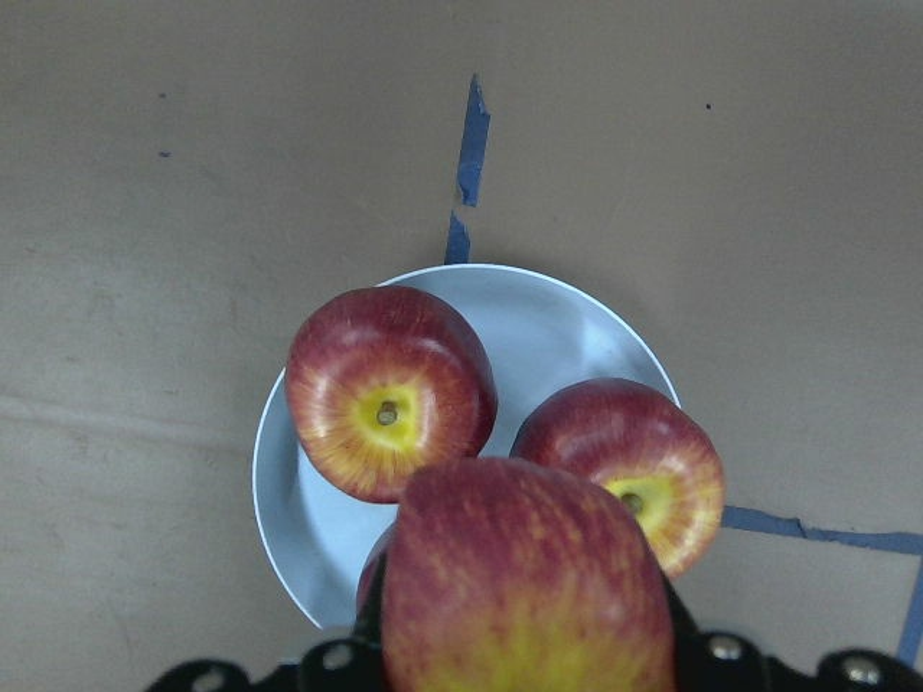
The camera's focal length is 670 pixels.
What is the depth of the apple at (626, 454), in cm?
22.8
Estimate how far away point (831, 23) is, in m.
0.270
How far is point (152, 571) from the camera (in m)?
0.301
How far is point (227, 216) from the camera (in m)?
0.279
